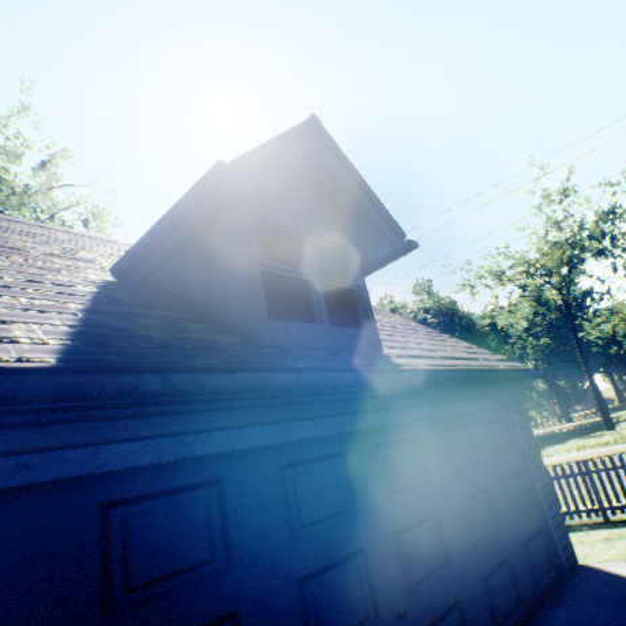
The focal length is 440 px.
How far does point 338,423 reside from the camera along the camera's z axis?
15.2 feet

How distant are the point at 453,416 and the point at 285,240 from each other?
3558 mm

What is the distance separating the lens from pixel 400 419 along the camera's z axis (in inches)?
212

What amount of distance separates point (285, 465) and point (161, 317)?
6.33 feet

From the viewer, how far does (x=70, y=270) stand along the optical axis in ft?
18.1

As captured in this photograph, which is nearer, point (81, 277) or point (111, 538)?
point (111, 538)

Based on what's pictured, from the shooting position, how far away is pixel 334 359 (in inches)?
191

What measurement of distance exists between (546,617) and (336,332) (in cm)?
485

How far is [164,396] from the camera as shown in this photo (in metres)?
3.10

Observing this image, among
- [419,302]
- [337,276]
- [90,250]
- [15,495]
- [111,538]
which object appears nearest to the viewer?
[15,495]

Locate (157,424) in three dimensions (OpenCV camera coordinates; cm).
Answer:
(-111, 81, 335)

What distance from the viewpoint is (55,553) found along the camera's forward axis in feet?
8.96

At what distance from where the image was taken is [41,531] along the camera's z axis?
8.96ft

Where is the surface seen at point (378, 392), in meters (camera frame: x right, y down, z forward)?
(0.82, 0.96, 5.28)

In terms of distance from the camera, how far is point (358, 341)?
226 inches

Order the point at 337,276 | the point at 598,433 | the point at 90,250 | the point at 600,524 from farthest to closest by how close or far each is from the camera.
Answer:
1. the point at 598,433
2. the point at 600,524
3. the point at 90,250
4. the point at 337,276

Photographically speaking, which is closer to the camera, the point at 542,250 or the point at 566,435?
the point at 542,250

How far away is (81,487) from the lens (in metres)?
2.94

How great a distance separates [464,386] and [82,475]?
5.56 metres

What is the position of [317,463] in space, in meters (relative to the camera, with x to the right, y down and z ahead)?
(0.06, 1.45, 4.29)

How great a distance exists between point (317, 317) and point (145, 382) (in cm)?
275

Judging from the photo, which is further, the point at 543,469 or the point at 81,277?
the point at 543,469

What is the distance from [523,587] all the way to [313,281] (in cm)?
519
